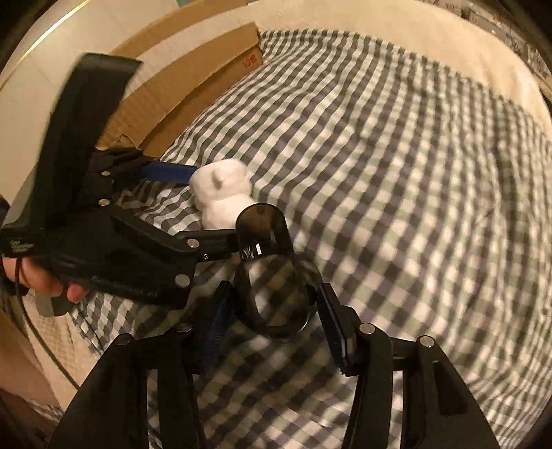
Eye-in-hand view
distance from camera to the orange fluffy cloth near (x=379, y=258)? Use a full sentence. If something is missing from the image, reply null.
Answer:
null
Please report how much more distance separates the camera from the surface at (x=220, y=119) than from the surface at (x=420, y=212). Use a full sentence.
Answer:
Relative to the surface at (x=420, y=212), the surface at (x=220, y=119) is further back by 8.3 cm.
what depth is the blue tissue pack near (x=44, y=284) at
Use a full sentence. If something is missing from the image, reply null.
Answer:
null
Compute the depth of the surface at (x=203, y=367) in camera coordinates. Use a full sentence.
Answer:
The surface at (x=203, y=367) lies at roughly 6.1 cm from the camera.
Where in the image do you see any cloth, and how far from the camera (in cm)? If something is missing from the image, reply null.
Answer:
(x=414, y=172), 13.8 cm
